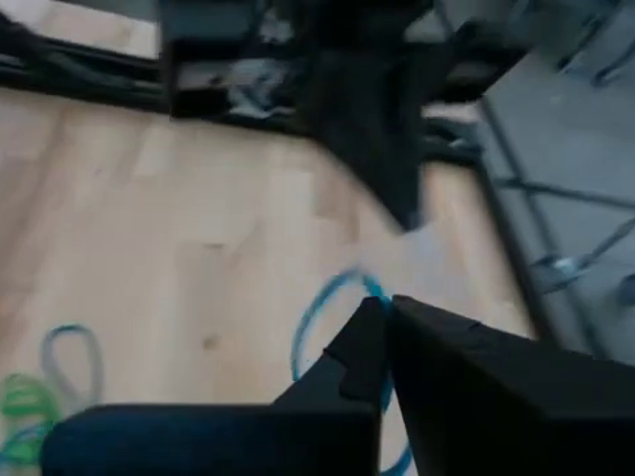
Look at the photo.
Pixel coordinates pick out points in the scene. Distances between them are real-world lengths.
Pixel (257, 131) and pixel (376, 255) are 0.21 meters apart.
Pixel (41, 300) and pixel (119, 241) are 0.07 meters apart.
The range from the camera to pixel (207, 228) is 0.41 meters.
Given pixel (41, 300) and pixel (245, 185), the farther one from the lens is pixel (245, 185).
